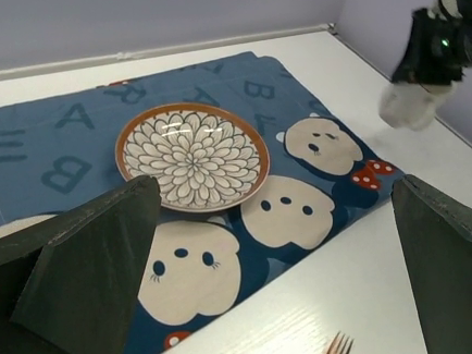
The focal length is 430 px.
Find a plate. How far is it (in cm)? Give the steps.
Position in the image: (206, 157)
Opposite edges: (115, 151), (269, 163)
Size in the image = √((269 - 115)² + (163 - 151)²) = 154 px
Physical size ≈ 20.4 cm
Distance = focal length · physical size / size in the image = 430 · 20.4 / 154 = 57.0 cm
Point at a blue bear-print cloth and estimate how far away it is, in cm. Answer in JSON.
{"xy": [22, 160], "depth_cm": 53.3}
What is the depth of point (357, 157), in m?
0.714
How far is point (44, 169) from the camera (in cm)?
53.2
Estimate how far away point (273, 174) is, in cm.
63.3
